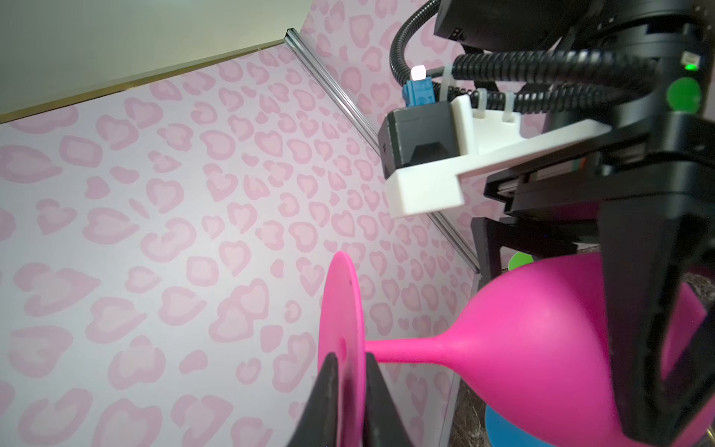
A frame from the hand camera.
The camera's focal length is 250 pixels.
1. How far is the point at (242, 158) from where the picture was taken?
56.7cm
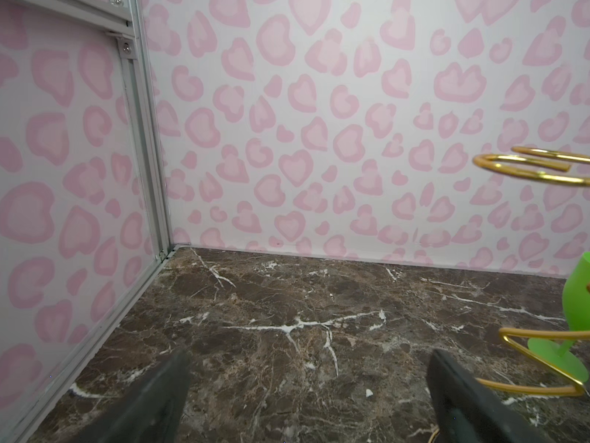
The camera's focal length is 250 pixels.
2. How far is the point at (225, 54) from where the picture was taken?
45.7cm
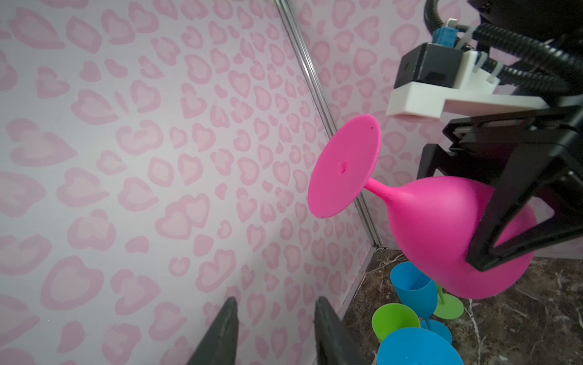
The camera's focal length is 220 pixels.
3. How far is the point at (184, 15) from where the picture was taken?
52.1cm
